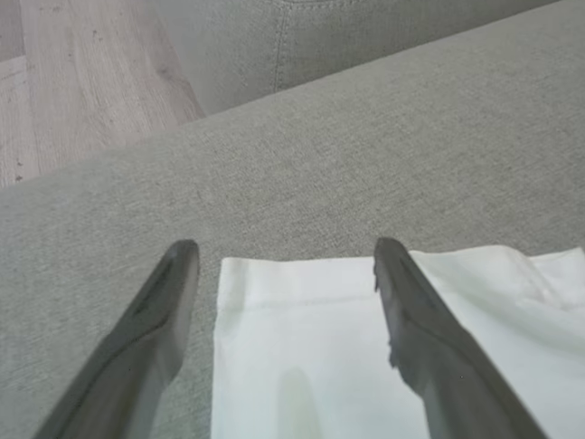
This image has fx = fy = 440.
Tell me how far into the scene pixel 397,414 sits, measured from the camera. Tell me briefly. Estimated at 13.4 centimetres.
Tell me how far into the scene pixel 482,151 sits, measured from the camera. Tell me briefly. Estimated at 19.0 centimetres.
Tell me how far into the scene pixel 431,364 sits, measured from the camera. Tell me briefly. Estimated at 7.9 centimetres.
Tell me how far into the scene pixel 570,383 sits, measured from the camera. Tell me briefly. Estimated at 13.2 centimetres.
